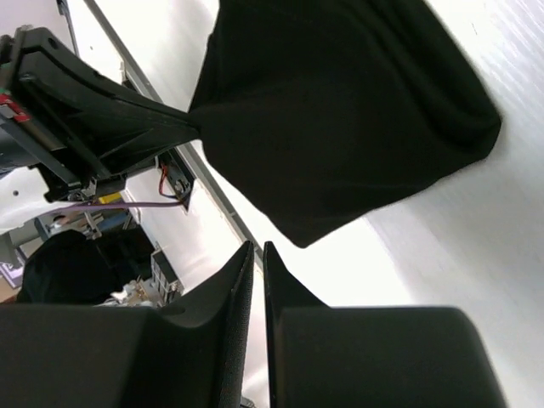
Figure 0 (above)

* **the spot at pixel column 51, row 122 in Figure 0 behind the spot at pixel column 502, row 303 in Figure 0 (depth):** 43mm
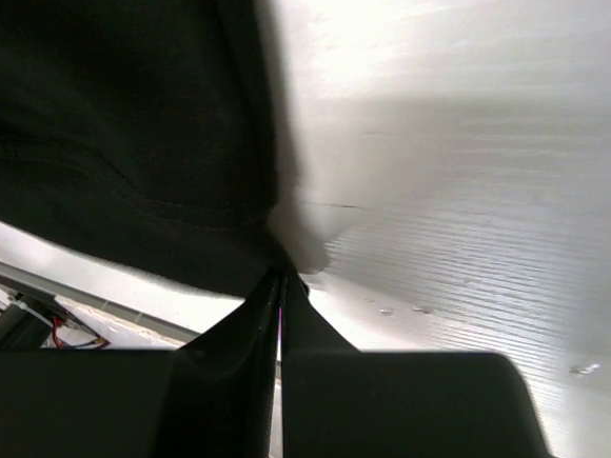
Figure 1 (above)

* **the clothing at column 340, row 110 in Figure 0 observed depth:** 193mm
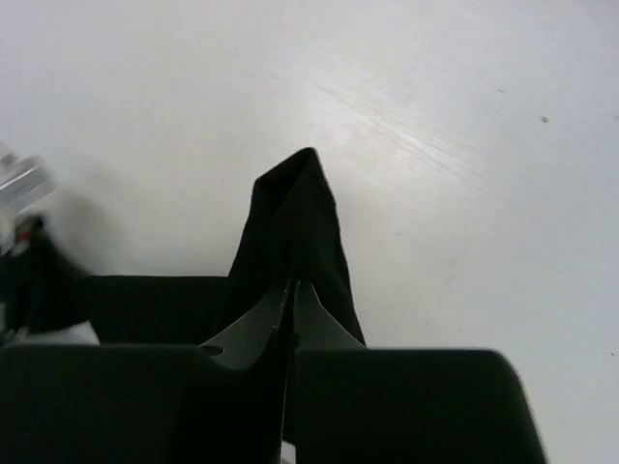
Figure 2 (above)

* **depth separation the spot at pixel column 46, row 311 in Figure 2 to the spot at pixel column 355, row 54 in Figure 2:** 60mm
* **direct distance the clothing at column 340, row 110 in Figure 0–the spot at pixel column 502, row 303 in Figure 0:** 135mm
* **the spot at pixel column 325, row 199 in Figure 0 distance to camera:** 239mm
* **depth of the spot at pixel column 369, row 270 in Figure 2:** 421mm
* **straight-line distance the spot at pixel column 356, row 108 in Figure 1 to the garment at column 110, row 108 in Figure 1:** 73mm
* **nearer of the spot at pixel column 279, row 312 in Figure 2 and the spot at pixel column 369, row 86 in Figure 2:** the spot at pixel column 279, row 312 in Figure 2
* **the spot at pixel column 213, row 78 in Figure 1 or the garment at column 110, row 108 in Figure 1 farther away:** the garment at column 110, row 108 in Figure 1
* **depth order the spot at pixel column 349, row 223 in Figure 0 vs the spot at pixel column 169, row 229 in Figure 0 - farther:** the spot at pixel column 169, row 229 in Figure 0
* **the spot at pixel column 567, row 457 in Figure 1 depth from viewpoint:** 191mm
